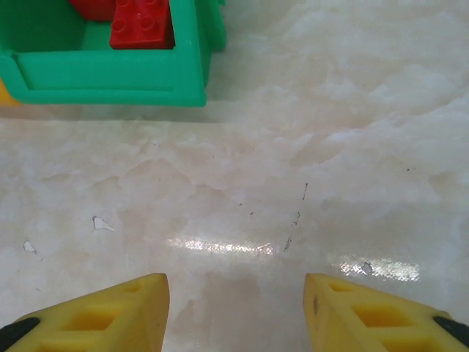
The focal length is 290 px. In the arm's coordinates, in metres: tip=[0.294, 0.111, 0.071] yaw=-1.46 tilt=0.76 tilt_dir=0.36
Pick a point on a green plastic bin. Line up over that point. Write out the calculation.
Green plastic bin: at (59, 60)
Going straight down, the gripper lands at: (261, 277)
Offset right in the picture ~ -0.100 m
Offset up in the picture ~ 0.113 m
Picture right, in the arm's axes = (cos(yaw), sin(yaw)) = (cos(-1.46), sin(-1.46)) = (0.111, -0.994)
Picture up, in the arm's axes = (-sin(yaw), cos(yaw)) = (0.994, 0.111)
Move = offset right * picture right + offset up * picture up = -0.100 * (0.111, -0.994) + 0.113 * (0.994, 0.111) = (0.101, 0.112) m
Goal = tip + move = (0.294, 0.111) + (0.101, 0.112) = (0.395, 0.223) m
Distance to move = sqrt(0.101**2 + 0.112**2) = 0.151 m
Already lined up (within 0.02 m)? 0.151 >= 0.02, so no
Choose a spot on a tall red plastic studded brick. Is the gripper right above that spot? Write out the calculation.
Tall red plastic studded brick: at (142, 26)
Going straight down, the gripper lands at: (261, 277)
Offset right in the picture ~ -0.054 m
Offset up in the picture ~ 0.129 m
Picture right, in the arm's axes = (cos(yaw), sin(yaw)) = (cos(-1.46), sin(-1.46)) = (0.111, -0.994)
Picture up, in the arm's axes = (-sin(yaw), cos(yaw)) = (0.994, 0.111)
Move = offset right * picture right + offset up * picture up = -0.054 * (0.111, -0.994) + 0.129 * (0.994, 0.111) = (0.122, 0.068) m
Goal = tip + move = (0.294, 0.111) + (0.122, 0.068) = (0.416, 0.179) m
Distance to move = sqrt(0.122**2 + 0.068**2) = 0.140 m
Lined up (within 0.02 m)? 0.140 >= 0.02, so no
